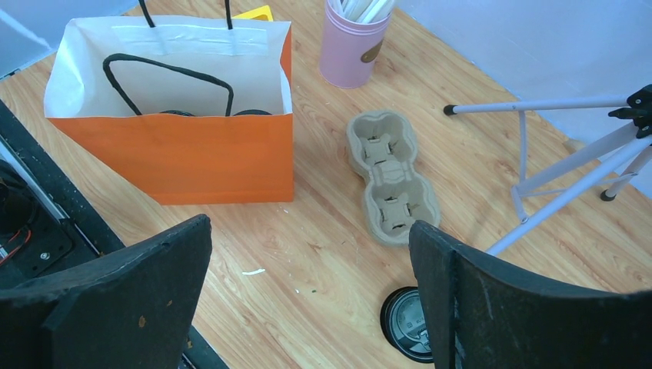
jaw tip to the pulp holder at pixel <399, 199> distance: 39.8cm
